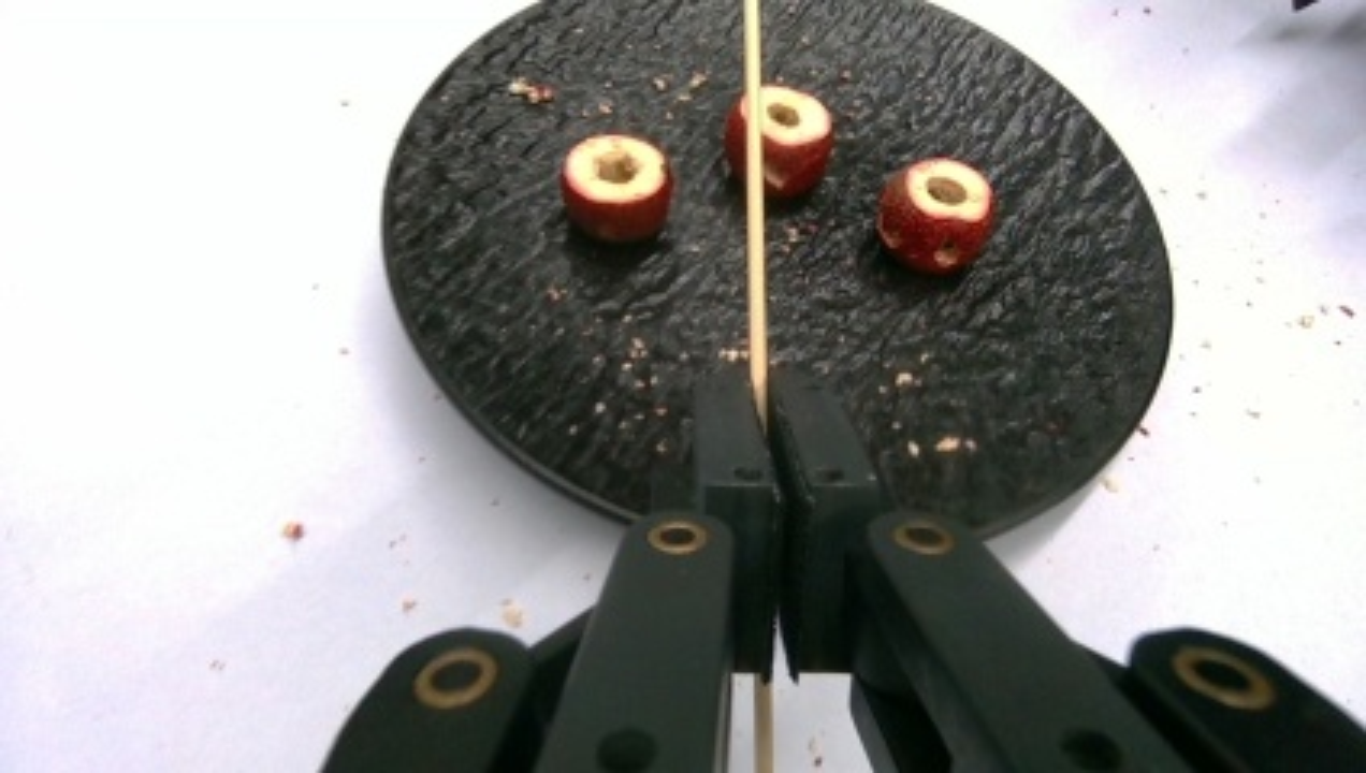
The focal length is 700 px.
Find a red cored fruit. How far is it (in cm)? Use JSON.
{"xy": [613, 175], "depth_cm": 18.9}
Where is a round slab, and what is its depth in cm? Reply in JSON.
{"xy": [993, 365], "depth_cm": 17.6}
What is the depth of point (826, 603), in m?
0.077
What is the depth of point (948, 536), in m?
0.070
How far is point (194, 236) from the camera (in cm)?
19.5
